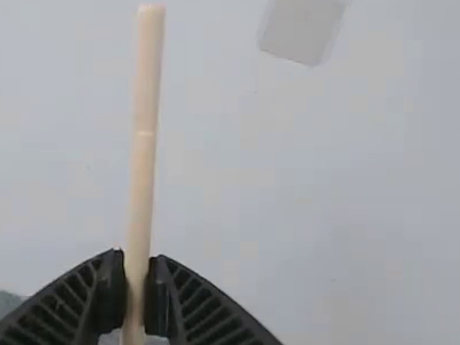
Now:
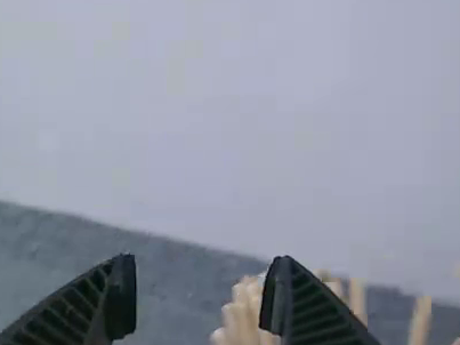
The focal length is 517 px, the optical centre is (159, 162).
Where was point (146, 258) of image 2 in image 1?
hidden
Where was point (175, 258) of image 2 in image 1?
hidden
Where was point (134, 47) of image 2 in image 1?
[39, 147]
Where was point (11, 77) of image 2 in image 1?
out of view
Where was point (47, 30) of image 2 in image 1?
out of view
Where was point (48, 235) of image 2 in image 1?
out of view
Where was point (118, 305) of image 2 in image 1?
on the gripper
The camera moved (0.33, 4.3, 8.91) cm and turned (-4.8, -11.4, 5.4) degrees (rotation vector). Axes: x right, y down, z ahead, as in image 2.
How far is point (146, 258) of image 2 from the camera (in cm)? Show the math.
Match in image 1: hidden, so can't triangulate
Depth: about 46.2 cm
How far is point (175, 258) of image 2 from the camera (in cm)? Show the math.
Match in image 1: hidden, so can't triangulate
Depth: about 46.0 cm
